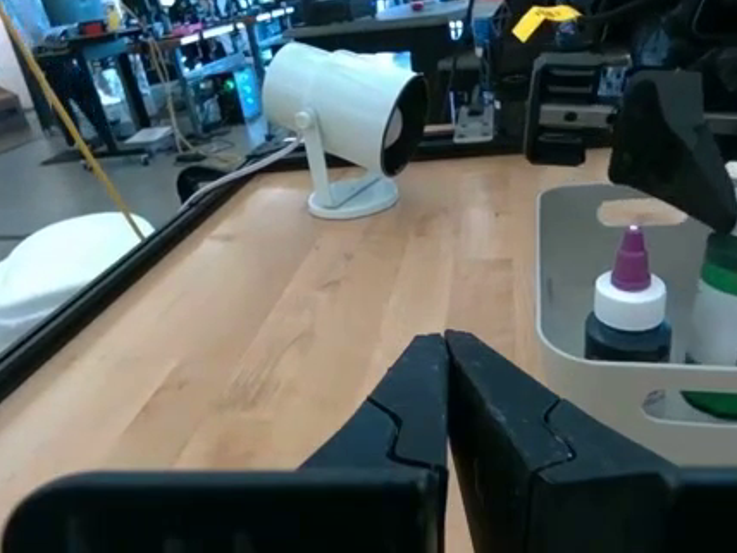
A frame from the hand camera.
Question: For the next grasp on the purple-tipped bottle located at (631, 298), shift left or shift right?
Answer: Going by the photo, right.

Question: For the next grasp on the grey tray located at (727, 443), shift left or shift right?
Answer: Going by the photo, right.

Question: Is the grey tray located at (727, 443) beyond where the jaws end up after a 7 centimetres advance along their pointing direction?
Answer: yes

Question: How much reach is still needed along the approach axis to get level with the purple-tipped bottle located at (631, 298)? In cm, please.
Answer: Approximately 11.6 centimetres.

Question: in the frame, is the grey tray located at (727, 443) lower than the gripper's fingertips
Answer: Yes.

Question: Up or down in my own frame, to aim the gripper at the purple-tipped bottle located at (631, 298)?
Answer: It's down.

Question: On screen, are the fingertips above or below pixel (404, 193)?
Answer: In the picture, the fingertips are below pixel (404, 193).

